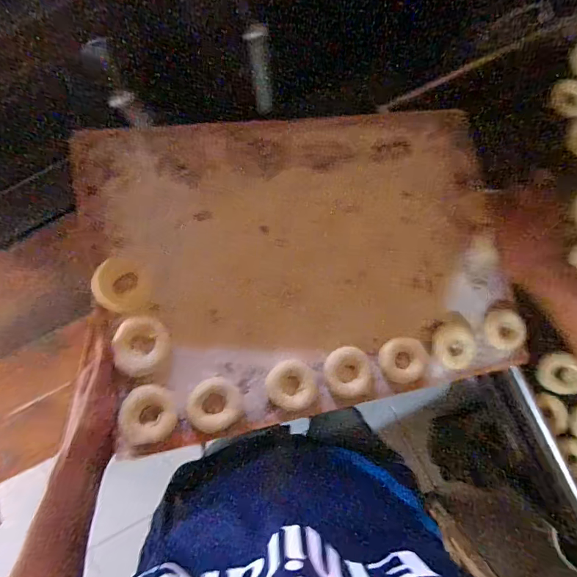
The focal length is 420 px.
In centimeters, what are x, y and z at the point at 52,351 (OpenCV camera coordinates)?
(-54.1, 14.4, 95.4)

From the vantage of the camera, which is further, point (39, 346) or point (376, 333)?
point (39, 346)

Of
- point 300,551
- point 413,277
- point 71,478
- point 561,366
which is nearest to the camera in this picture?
point 300,551

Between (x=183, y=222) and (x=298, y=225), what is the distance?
0.160 m

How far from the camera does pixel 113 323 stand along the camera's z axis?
524 millimetres

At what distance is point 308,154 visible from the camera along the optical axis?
61.7cm

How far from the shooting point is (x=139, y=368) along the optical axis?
51.4 centimetres

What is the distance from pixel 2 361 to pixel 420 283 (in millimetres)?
912

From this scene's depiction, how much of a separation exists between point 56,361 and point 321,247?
71.3cm

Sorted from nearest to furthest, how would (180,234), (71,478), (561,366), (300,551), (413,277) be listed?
(300,551), (71,478), (180,234), (413,277), (561,366)

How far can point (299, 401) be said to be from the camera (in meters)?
0.553

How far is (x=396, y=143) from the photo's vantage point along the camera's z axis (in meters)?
0.660

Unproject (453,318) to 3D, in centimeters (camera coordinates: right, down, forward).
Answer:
(24.8, 4.5, 62.7)

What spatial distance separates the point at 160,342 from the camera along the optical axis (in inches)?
20.77

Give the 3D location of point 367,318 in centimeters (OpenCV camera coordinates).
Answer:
(11.5, 4.3, 60.5)

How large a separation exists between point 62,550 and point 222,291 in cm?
33.8

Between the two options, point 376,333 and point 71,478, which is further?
point 376,333

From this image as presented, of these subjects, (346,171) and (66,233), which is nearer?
(346,171)

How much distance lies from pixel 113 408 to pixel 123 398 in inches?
0.63

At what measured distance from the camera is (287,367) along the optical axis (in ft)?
1.802

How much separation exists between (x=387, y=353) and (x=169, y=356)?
0.296 m

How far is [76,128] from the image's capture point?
56.8 centimetres

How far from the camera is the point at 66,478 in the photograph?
45.9 cm
